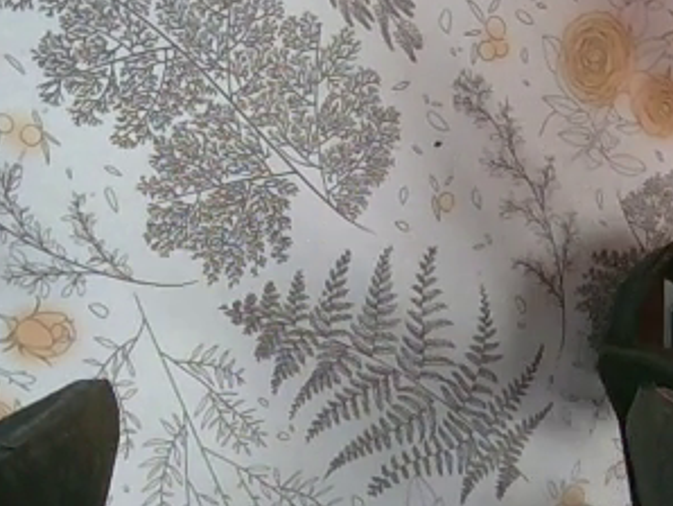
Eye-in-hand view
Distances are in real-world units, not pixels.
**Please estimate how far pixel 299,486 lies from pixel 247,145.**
13.5 cm.

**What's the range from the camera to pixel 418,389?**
36.5 cm.

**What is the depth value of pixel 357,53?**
33.8 cm.

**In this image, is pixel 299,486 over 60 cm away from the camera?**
No.

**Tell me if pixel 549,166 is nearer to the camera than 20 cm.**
No.

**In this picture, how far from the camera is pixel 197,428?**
33.3 cm.

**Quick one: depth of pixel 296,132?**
33.3 cm.

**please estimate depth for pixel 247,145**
32.7 cm.

